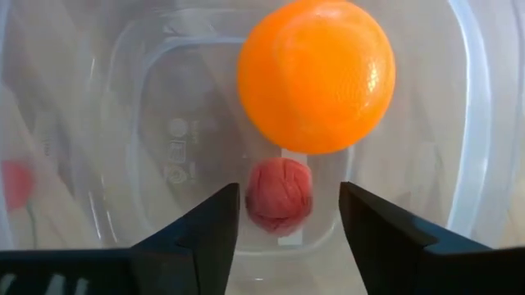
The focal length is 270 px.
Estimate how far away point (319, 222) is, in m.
0.138
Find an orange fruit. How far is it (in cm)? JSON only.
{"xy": [316, 74], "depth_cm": 7.8}
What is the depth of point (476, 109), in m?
0.134
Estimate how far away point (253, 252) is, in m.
0.138
